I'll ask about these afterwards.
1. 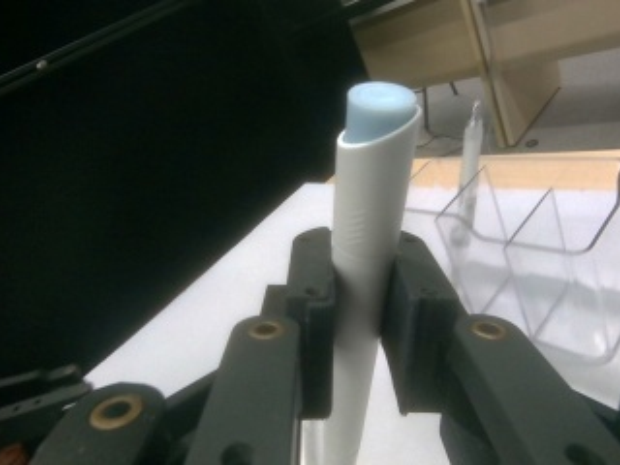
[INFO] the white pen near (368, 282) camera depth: 8.5cm
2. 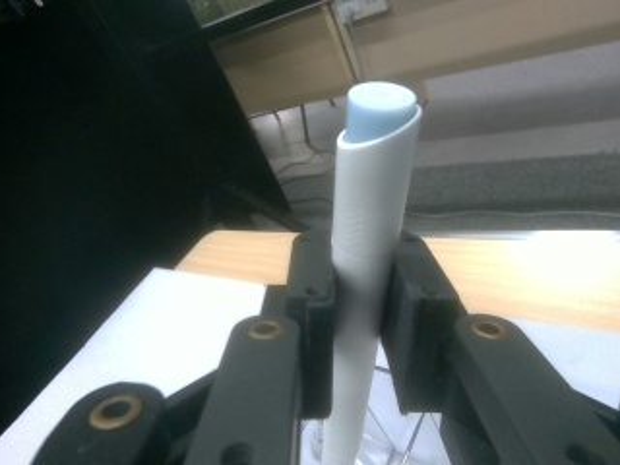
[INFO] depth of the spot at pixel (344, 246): 8.3cm
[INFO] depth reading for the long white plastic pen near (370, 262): 8.3cm
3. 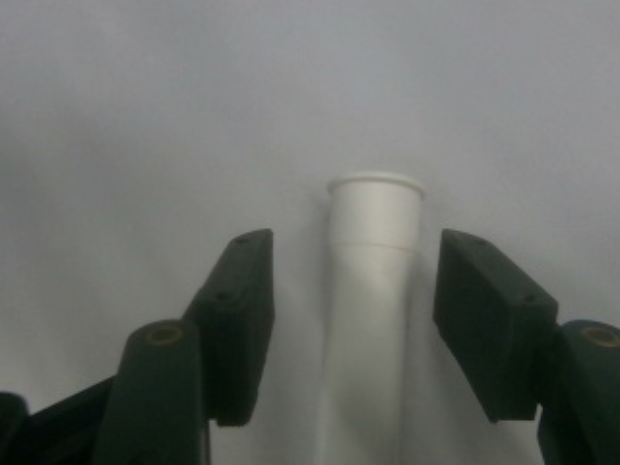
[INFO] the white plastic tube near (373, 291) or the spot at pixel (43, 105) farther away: the spot at pixel (43, 105)
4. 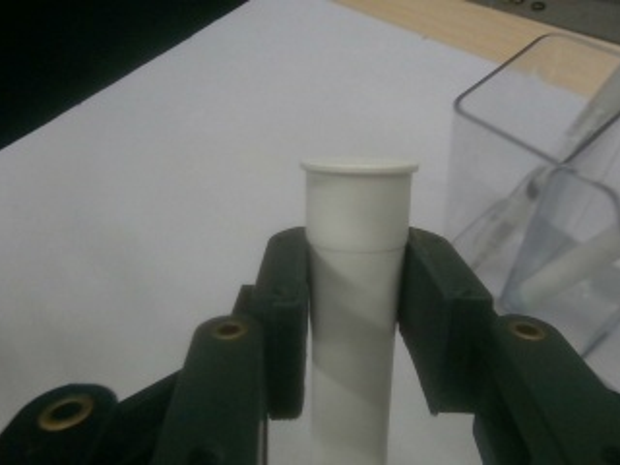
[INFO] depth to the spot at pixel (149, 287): 25.4cm
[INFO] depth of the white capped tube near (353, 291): 8.1cm
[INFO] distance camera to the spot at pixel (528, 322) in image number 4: 7.0cm
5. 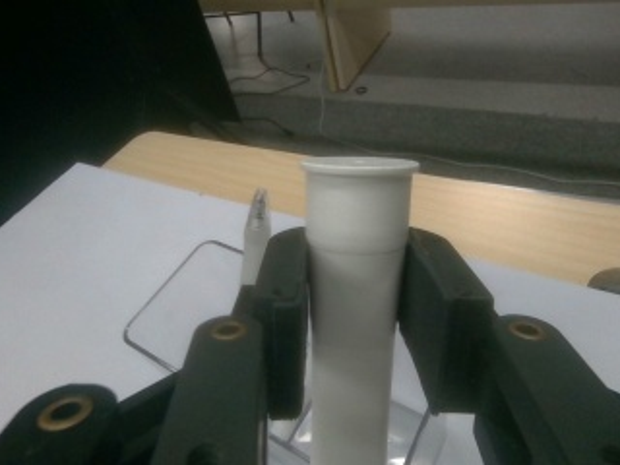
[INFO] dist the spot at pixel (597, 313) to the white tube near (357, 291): 23.8cm
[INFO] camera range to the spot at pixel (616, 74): 148.2cm
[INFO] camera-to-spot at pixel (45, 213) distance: 44.0cm
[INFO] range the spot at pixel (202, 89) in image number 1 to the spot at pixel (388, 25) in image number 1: 92.5cm
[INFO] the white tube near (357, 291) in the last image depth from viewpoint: 8.1cm
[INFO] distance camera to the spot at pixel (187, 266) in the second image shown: 56.0cm
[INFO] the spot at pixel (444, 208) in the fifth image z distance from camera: 35.9cm
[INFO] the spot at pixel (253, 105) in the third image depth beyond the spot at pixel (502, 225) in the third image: 2.4cm
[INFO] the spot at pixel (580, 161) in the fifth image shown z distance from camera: 125.0cm
